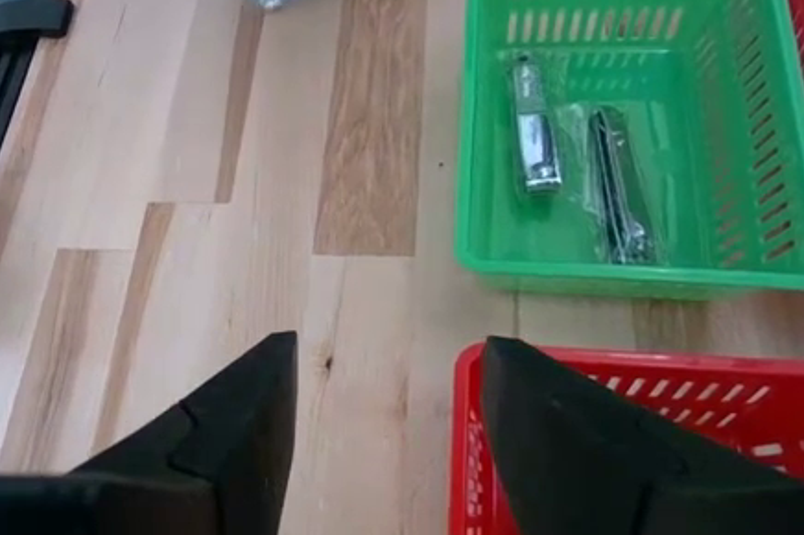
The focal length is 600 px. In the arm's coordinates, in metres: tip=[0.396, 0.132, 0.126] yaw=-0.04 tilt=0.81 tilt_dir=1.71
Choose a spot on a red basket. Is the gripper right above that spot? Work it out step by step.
Red basket: pixel (793, 412)
Going straight down, the gripper lands at: (422, 449)
Offset right in the image: about 0.115 m
Offset up in the image: about 0.005 m
Image right, in the arm's axes = (cos(yaw), sin(yaw)) = (cos(-0.04), sin(-0.04)) = (0.999, -0.040)
Image up, in the arm's axes = (-sin(yaw), cos(yaw)) = (0.040, 0.999)
Move = offset right * image right + offset up * image up = 0.115 * (0.999, -0.040) + 0.005 * (0.040, 0.999) = (0.115, 0.000) m
Goal = tip + move = (0.396, 0.132) + (0.115, 0.000) = (0.511, 0.132) m
Distance to move = sqrt(0.115^2 + 0.000^2) = 0.115 m
Lined up (within 0.02 m)? 0.115 >= 0.02, so no
